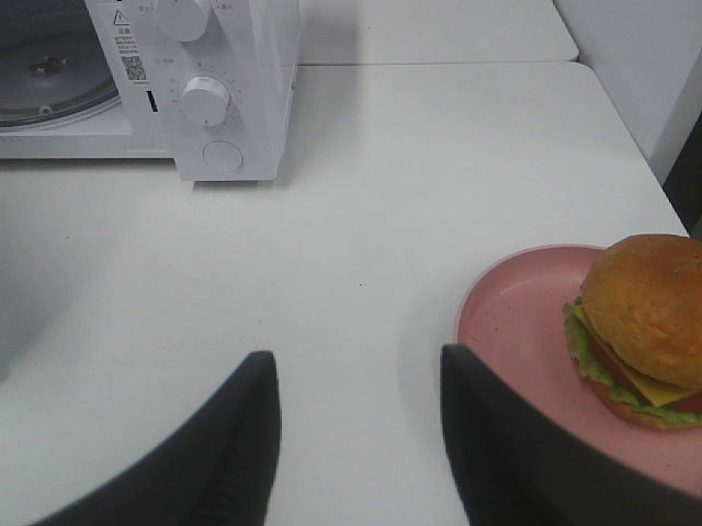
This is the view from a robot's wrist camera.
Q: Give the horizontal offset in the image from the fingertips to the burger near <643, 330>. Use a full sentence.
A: To be in line with the burger near <643, 330>, the fingertips should slide 171mm right.
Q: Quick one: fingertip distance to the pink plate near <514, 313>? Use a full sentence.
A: The pink plate near <514, 313> is located 324mm from the end effector's fingertips.
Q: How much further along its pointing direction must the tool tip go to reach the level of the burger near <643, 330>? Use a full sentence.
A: Measured along the approach axis, the fingertips are short of the burger near <643, 330> by 174mm.
